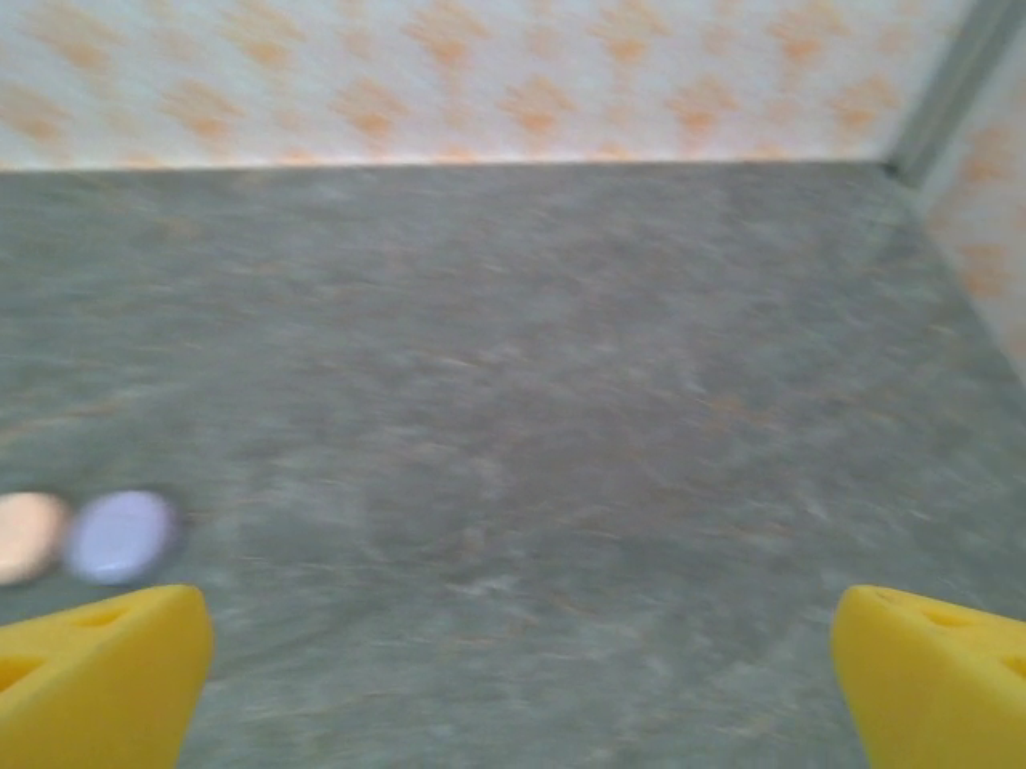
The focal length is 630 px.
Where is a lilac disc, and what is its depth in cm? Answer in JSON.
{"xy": [122, 532], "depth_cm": 32.1}
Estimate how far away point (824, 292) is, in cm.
45.6
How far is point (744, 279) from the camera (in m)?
0.46
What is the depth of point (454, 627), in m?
0.31
